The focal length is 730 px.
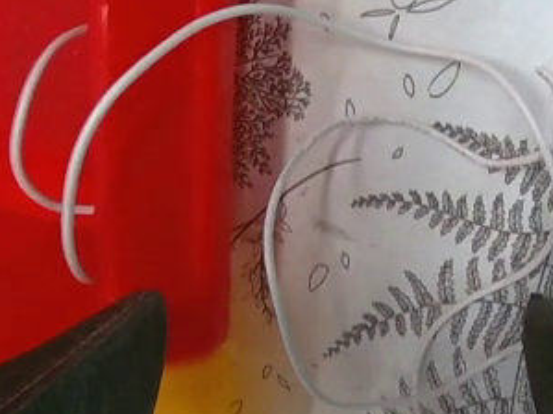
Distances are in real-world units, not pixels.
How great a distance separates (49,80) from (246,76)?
0.057m

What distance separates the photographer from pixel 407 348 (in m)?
0.181

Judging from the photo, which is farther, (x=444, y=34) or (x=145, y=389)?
(x=444, y=34)

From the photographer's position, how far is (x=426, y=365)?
0.180 metres

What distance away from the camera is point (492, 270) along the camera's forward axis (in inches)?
6.54

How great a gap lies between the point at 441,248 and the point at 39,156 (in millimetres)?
113

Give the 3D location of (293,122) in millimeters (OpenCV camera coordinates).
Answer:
(4, -20, 177)

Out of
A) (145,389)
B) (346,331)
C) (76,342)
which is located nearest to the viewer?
(76,342)

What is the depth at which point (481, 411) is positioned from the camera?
0.177 metres

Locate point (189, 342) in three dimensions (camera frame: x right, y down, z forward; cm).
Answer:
(-1.9, 3.0, 16.1)

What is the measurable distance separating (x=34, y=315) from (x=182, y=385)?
1.39 inches

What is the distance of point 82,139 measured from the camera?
0.137 m

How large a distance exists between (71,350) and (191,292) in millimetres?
50

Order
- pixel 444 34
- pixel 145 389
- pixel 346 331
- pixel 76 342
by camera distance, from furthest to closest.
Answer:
pixel 346 331, pixel 444 34, pixel 145 389, pixel 76 342

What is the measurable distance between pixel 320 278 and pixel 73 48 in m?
0.087

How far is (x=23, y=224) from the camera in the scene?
0.686 feet

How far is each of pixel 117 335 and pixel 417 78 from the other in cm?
8.6

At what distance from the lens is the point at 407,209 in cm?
17.1

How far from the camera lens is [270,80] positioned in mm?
177

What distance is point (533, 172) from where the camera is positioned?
0.513ft

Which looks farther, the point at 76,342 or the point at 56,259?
the point at 56,259

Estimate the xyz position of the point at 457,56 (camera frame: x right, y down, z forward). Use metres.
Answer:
(0.039, -0.032, 0.154)

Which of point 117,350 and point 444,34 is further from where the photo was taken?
point 444,34
